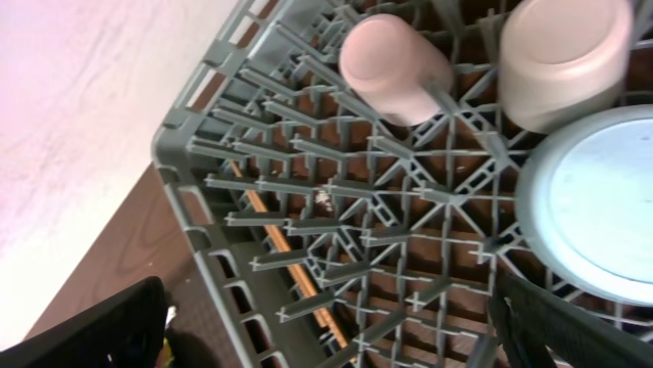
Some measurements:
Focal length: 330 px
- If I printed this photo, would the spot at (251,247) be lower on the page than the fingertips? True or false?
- false
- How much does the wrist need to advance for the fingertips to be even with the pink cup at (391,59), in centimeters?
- about 17.2 centimeters
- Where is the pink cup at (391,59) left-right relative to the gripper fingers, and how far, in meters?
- right: 0.046 meters
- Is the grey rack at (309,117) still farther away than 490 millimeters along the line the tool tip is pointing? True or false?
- false
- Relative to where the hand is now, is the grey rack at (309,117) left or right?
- left
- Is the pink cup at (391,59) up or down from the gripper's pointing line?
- up
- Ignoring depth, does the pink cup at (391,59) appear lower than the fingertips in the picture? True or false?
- false
